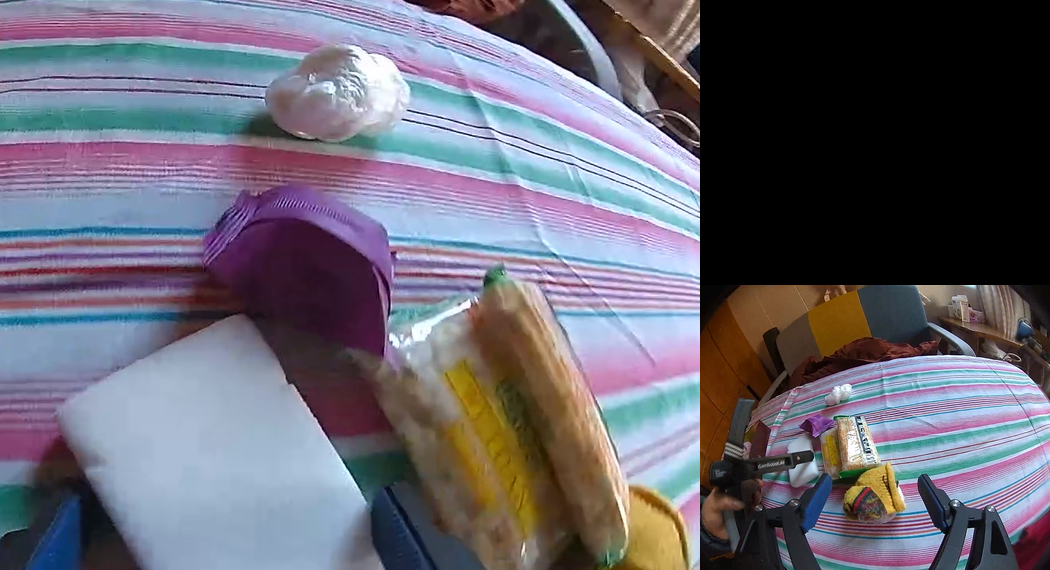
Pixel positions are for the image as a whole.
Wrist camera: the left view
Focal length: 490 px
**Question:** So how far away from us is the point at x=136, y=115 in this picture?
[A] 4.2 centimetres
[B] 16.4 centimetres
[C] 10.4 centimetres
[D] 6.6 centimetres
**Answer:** B

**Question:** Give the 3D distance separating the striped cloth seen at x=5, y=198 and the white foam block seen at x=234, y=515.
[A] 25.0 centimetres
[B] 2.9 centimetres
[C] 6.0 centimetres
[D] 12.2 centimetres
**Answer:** D

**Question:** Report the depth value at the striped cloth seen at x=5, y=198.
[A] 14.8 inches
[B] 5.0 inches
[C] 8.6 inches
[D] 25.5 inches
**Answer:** B

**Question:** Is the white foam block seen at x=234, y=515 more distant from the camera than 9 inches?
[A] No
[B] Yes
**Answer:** A

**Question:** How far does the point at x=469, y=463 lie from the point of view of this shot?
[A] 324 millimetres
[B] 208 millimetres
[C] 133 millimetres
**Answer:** C

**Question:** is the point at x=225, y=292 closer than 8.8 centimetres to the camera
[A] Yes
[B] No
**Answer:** B

